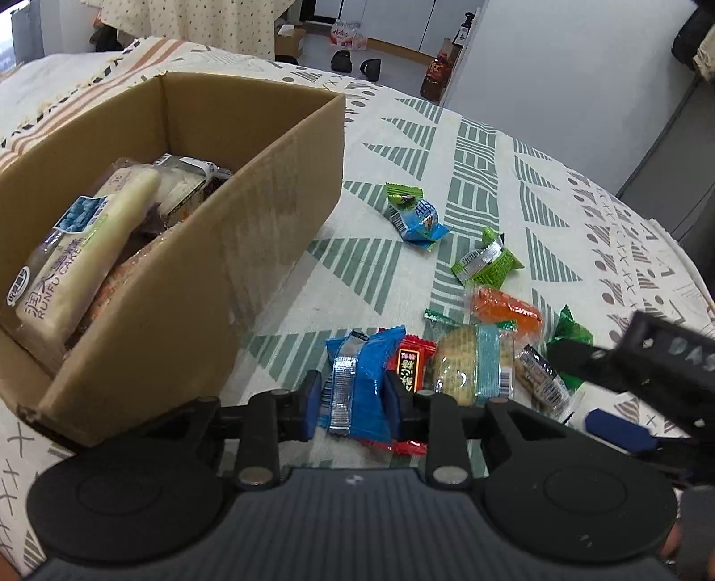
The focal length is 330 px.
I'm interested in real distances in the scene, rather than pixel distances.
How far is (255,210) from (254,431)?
7.5 centimetres

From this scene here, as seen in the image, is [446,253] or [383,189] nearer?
[446,253]

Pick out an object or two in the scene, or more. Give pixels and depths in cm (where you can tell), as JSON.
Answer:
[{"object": "red packet", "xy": [409, 371], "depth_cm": 16.3}, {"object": "cardboard box", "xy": [188, 286], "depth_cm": 8.7}, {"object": "dark green packet", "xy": [570, 331]}, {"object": "white cake pack", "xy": [76, 264], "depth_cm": 11.5}, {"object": "blue packet", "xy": [360, 385], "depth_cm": 13.3}]

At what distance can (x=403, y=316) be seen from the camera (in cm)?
20.6

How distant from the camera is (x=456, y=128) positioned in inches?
15.55

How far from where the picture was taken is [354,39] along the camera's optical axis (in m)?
1.782

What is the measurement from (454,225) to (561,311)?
0.381ft

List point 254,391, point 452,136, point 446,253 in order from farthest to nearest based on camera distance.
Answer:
point 452,136
point 446,253
point 254,391

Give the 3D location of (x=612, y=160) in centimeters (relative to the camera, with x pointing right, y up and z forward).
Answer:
(115.7, 60.9, 104.3)

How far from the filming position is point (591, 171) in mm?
1139

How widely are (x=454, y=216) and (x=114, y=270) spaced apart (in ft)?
0.864

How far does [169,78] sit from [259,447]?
0.810 ft

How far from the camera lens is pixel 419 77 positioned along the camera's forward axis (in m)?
1.734

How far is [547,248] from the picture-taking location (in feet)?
0.927

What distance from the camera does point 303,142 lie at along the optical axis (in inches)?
5.13

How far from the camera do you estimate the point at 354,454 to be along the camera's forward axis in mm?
150

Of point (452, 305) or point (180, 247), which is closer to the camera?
point (180, 247)

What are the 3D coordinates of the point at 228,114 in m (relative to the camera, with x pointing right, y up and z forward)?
(-0.083, 0.123, 0.187)
